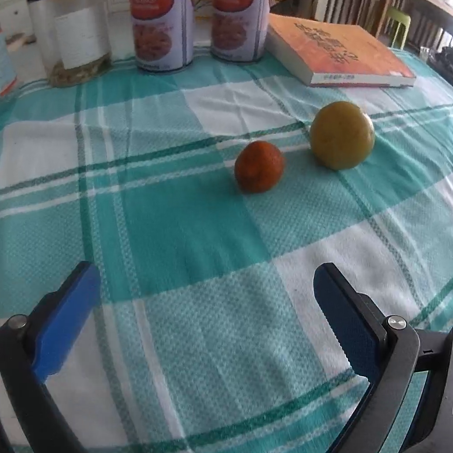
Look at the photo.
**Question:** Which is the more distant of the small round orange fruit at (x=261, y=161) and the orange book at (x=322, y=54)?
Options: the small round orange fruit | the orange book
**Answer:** the orange book

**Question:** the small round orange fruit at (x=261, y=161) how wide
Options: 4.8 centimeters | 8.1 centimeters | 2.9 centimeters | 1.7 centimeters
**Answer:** 2.9 centimeters

